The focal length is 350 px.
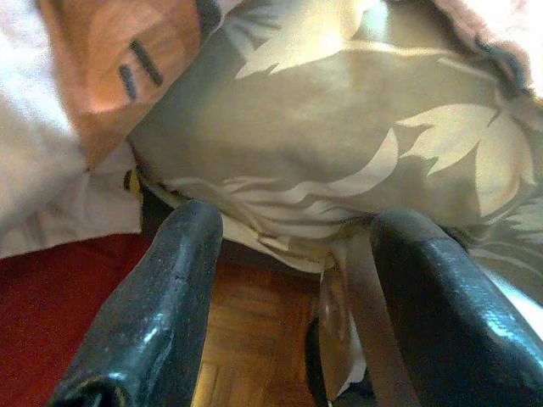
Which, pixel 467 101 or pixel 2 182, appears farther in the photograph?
pixel 467 101

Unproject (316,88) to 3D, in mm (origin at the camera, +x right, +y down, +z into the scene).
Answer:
(20, -53, 160)

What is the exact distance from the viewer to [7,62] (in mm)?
110

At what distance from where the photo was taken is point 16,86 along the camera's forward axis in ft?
0.368

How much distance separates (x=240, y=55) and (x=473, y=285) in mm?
134

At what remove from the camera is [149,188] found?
252 millimetres

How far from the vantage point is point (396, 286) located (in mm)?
86

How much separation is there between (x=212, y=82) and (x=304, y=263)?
191 millimetres

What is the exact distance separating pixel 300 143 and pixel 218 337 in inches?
17.05

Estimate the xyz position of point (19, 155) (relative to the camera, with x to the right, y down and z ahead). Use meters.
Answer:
(-0.088, -0.016, 0.119)

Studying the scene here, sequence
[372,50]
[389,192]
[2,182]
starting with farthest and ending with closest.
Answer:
[389,192], [372,50], [2,182]

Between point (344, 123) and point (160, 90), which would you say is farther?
point (344, 123)

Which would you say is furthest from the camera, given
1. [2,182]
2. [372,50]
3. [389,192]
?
[389,192]

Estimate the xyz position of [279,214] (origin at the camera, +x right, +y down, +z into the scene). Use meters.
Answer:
(0.005, 0.008, 0.226)

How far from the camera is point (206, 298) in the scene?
8.0cm

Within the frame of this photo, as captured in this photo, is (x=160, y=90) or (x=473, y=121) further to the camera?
(x=473, y=121)

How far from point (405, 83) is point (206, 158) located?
0.108m

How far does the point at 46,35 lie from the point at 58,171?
48 millimetres

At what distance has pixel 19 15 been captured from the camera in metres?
0.112

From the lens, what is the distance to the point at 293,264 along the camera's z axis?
0.311 meters

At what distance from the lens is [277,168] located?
0.186 metres

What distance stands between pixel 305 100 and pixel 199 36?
0.182ft

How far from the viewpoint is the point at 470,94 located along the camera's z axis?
0.508 ft
